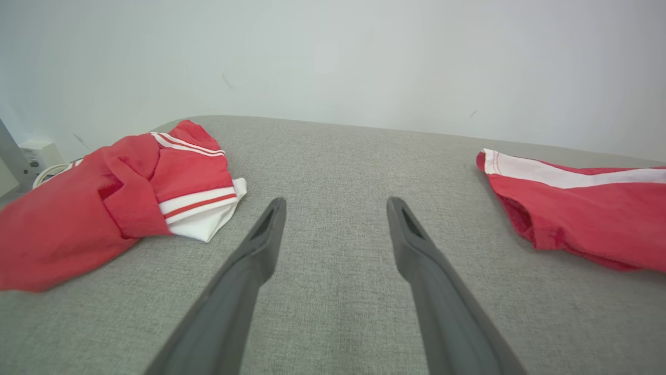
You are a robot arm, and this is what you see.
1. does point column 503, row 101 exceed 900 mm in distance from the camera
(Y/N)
N.
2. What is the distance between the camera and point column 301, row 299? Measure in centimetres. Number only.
16.4
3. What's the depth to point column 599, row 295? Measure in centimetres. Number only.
17.7
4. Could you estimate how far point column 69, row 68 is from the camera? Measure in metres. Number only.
0.541
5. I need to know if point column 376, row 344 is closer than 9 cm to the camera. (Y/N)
N.
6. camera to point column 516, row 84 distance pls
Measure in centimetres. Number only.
52.4
